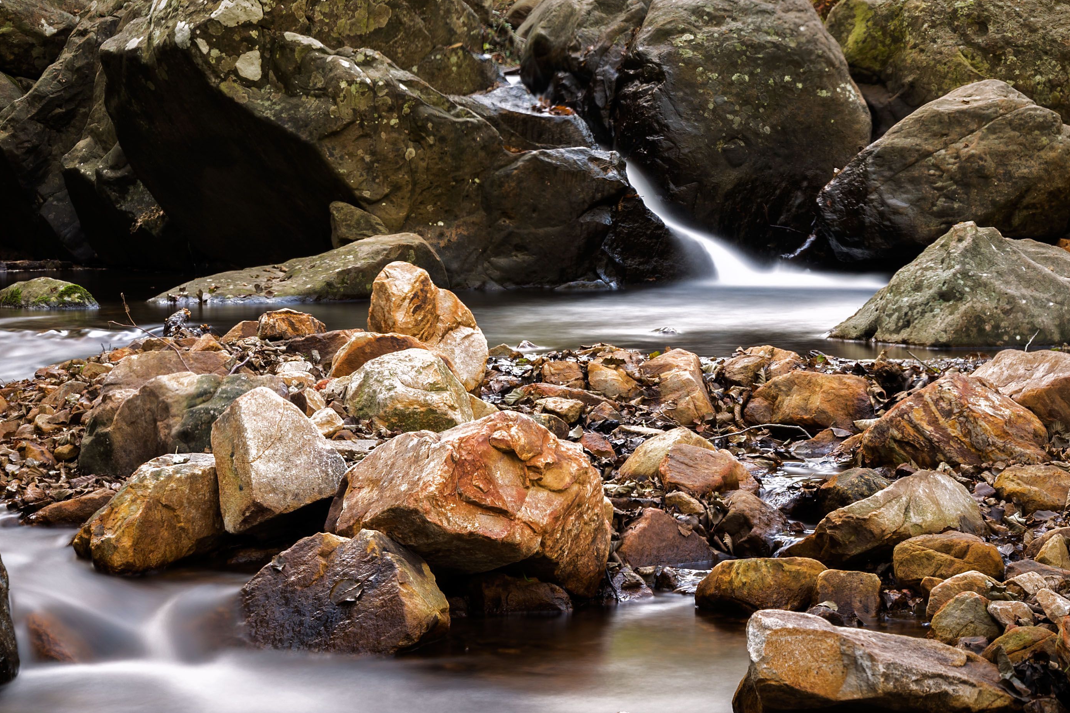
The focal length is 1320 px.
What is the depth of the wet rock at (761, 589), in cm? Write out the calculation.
Endpoints: (697, 586), (816, 586)
Real size: about 35.7 cm
Apparent size = 816 - 697 = 119 px
Depth = focal length * real size / apparent size = 1320 * 35.7 / 119 = 396.0 cm
